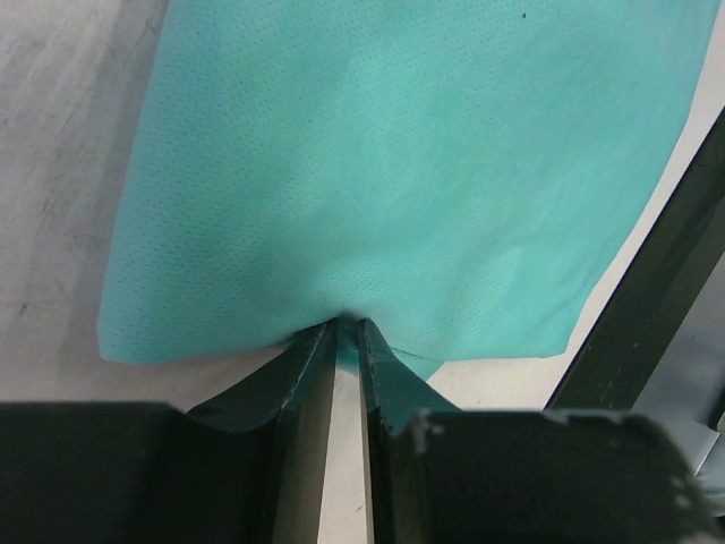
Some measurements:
Tell which is farther away: the surface at column 219, row 340 or the surface at column 593, row 134.
(A) the surface at column 593, row 134
(B) the surface at column 219, row 340
(A)
Check the photo: how much farther is the surface at column 469, row 404 than the surface at column 281, row 200?
(A) 217 millimetres
(B) 109 millimetres
(B)
distance from camera to the surface at column 50, row 303?
(A) 191 millimetres
(B) 104 millimetres
(B)
Tell me the distance from the camera to the surface at column 65, row 298.
(A) 169 millimetres
(B) 41 millimetres
(C) 105 millimetres
(D) 65 millimetres
(C)
How far is the surface at column 41, row 354 from me, looking through this camera?
(A) 539 millimetres
(B) 106 millimetres
(C) 314 millimetres
(D) 183 millimetres
(B)
dist the surface at column 50, row 303 to the surface at column 219, row 340?
(A) 40 millimetres
(B) 11 millimetres
(C) 6 millimetres
(D) 21 millimetres
(A)
